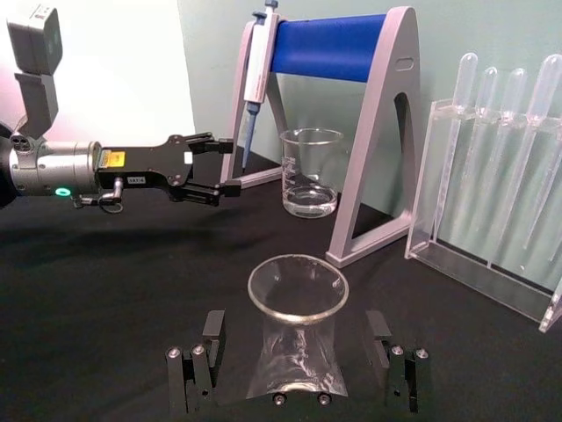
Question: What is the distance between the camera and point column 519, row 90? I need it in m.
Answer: 0.297

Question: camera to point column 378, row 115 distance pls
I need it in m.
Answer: 0.357

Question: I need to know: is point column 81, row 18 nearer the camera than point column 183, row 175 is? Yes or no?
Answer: No

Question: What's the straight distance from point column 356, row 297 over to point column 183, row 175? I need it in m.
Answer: 0.224

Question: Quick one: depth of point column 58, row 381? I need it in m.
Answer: 0.279

